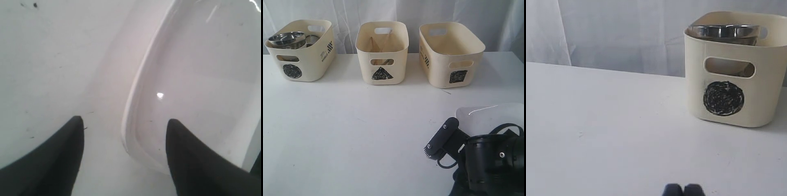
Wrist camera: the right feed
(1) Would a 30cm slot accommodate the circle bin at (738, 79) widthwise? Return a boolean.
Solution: True
